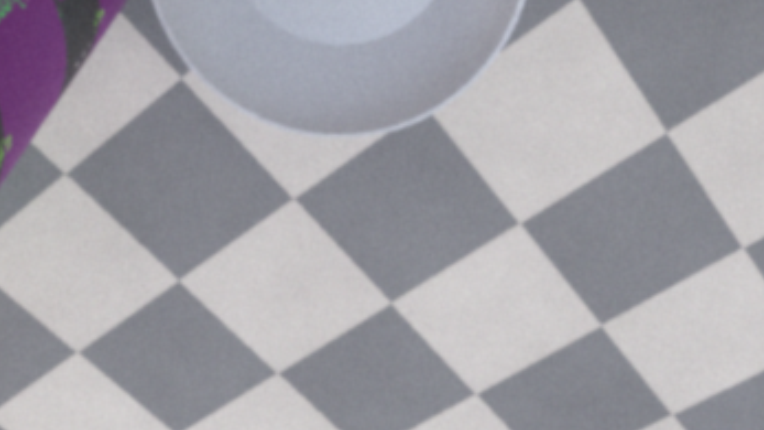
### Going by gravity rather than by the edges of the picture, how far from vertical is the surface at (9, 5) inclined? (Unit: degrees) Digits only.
0

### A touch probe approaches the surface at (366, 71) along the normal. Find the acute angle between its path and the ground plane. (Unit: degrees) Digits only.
34

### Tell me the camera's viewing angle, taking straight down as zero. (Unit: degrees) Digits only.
30

